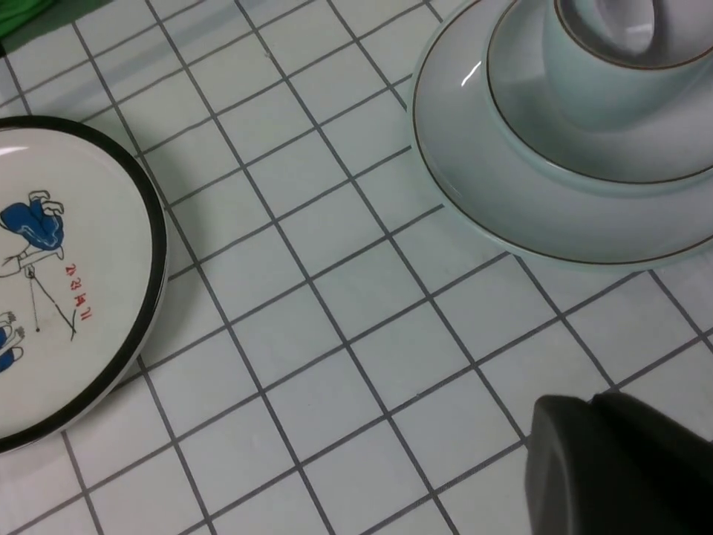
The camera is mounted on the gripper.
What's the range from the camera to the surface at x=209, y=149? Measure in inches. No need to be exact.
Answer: 15 in
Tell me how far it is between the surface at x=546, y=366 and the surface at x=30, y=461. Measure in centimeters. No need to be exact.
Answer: 25 cm
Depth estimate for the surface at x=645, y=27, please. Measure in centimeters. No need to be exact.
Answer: 30 cm
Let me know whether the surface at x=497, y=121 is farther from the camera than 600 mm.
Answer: no
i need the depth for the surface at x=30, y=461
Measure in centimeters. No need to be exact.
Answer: 32 cm
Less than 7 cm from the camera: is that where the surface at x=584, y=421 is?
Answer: no
